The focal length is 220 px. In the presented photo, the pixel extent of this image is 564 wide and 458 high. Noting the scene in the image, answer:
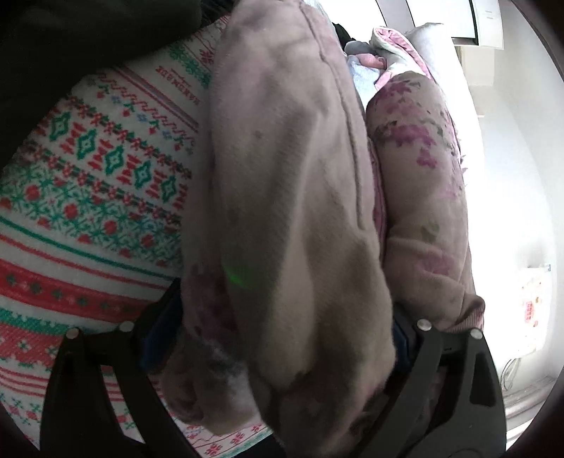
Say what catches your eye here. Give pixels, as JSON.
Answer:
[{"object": "thick pink padded garment", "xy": [282, 194]}, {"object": "dark puffy jacket", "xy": [71, 35]}, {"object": "patterned bedspread", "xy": [88, 211]}]

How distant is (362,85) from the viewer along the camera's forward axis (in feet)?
1.372
